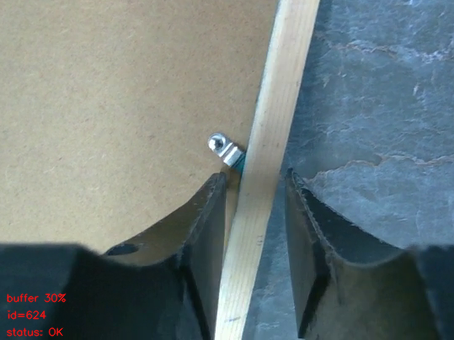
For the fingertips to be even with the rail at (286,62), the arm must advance 3 centimetres.
